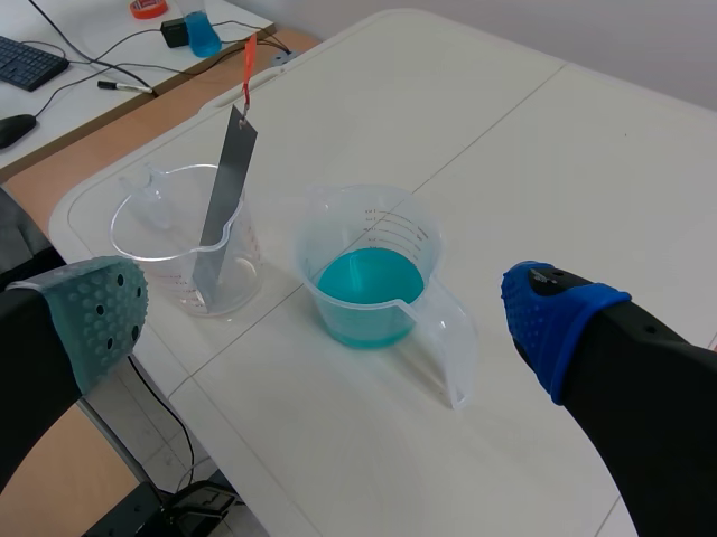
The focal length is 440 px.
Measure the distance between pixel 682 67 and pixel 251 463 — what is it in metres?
0.659

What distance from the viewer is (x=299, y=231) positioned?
0.967ft

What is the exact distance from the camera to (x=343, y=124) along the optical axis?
477mm

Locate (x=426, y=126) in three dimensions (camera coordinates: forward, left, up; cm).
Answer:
(46.5, -6.4, 14.8)

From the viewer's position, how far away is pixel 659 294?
331 millimetres

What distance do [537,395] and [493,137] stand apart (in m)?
0.268

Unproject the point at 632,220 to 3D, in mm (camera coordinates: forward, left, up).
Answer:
(373, -229, 39)

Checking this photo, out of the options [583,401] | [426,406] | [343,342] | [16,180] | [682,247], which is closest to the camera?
[583,401]

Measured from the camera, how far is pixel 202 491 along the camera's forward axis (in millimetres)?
437

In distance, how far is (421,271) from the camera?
0.317m

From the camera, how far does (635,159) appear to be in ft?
1.354

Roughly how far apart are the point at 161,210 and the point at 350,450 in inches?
8.82

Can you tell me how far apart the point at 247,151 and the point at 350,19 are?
2.464ft

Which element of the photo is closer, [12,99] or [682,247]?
[682,247]

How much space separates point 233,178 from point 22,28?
1.278m

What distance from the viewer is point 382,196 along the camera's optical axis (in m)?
0.299

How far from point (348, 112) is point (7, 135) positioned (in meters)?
0.762

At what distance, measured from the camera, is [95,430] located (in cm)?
52.2

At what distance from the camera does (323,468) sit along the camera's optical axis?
279mm

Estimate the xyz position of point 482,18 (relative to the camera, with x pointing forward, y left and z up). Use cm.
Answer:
(69.2, -18.6, 39.6)

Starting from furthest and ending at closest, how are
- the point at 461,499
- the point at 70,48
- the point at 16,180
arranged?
the point at 70,48 > the point at 16,180 > the point at 461,499

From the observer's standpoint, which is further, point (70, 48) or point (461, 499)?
point (70, 48)

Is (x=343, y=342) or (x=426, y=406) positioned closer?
(x=426, y=406)
